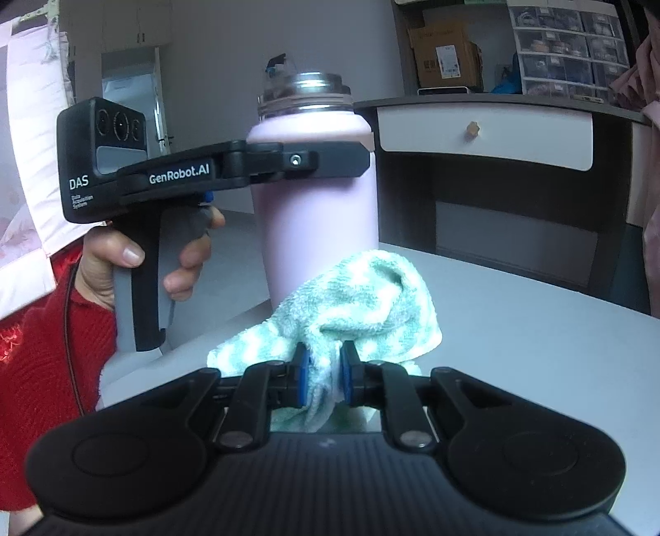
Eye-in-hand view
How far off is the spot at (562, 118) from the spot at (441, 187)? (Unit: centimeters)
91.3
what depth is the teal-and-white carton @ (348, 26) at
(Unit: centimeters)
No teal-and-white carton in view
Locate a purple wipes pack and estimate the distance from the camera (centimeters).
Purple wipes pack not found
